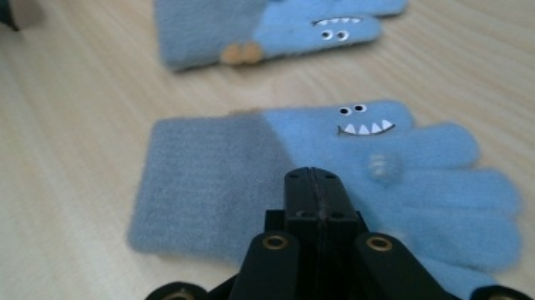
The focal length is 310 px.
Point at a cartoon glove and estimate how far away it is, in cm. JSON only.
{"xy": [445, 204], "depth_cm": 11.6}
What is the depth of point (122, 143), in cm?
13.8
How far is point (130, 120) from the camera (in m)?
0.143
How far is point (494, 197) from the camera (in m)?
0.116
